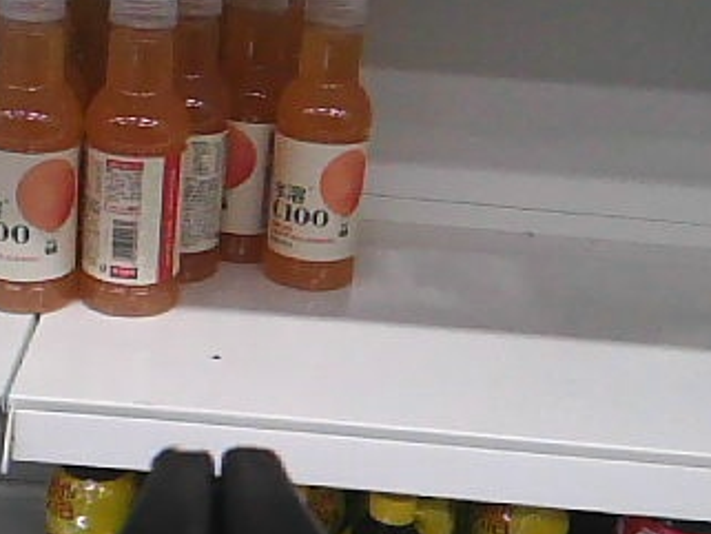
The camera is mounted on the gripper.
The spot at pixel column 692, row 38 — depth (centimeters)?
It's roughly 88.0 centimeters from the lens.
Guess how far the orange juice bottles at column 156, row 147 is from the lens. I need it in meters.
0.637 meters or so.
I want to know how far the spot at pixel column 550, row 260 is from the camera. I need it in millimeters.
That's 868 millimeters.
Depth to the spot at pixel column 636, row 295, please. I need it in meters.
0.823 meters or so.
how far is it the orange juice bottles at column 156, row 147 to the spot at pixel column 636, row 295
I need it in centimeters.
Just about 37.8 centimeters.
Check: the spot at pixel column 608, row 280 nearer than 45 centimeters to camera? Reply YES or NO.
NO
